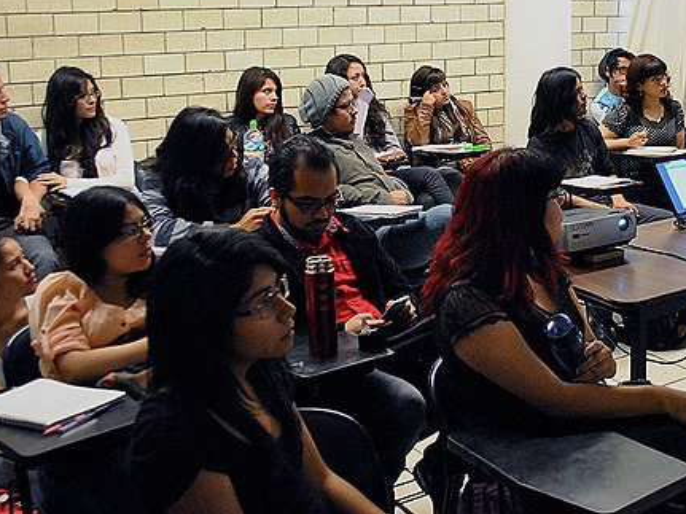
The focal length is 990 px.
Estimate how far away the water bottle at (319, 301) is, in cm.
255.3
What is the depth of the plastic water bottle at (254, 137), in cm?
526.2
